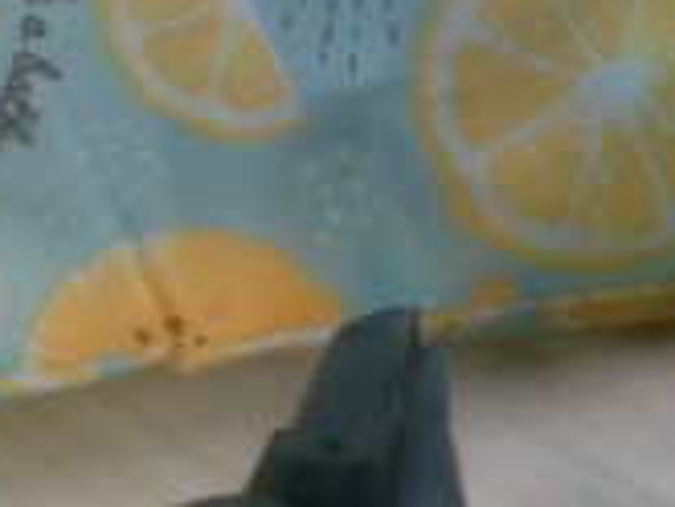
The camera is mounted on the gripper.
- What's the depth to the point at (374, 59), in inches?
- 5.4 inches
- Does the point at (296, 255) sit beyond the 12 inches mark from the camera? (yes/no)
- No
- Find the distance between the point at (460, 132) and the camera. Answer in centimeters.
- 13.4 centimeters
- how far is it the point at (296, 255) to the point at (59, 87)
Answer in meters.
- 0.040 meters
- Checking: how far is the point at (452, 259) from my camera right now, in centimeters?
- 12.1 centimeters
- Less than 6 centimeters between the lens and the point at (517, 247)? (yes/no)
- No
